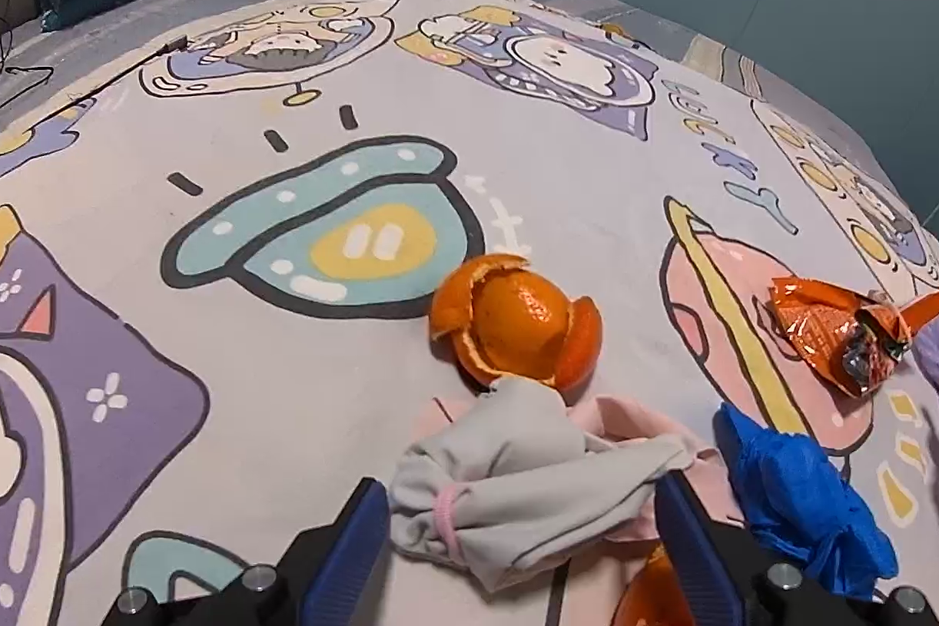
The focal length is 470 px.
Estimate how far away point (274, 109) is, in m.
0.25
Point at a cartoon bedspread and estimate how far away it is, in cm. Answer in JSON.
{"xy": [172, 289], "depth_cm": 15.6}
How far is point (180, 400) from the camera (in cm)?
13.3
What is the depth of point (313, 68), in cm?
28.9
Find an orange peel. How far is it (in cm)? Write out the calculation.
Pixel: (509, 321)
Endpoints: (441, 283), (589, 374)
Size in pixels = sqrt((589 - 441)^2 + (374 - 283)^2) = 174 px
Actual size: about 6.3 cm
Distance = focal length * actual size / size in pixels = 470 * 6.3 / 174 = 17.0 cm
